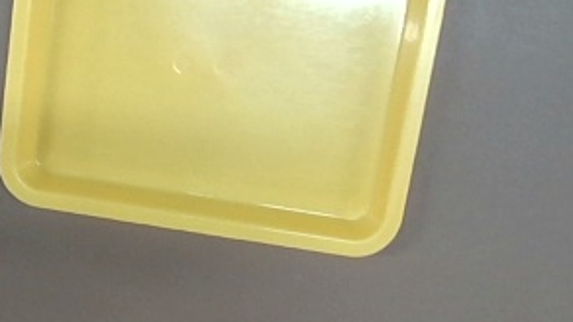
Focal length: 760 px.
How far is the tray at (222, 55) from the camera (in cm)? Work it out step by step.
Physical span ≈ 32.9 cm
Opposite edges: (13, 33), (424, 97)
Span in the image = √((424 - 13)² + (97 - 33)²) = 416 px
Depth = focal length × physical span / span in the image = 760 × 32.9 / 416 = 60.1 cm
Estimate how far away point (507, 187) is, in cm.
63.0
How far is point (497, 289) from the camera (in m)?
0.65
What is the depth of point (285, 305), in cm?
65.8
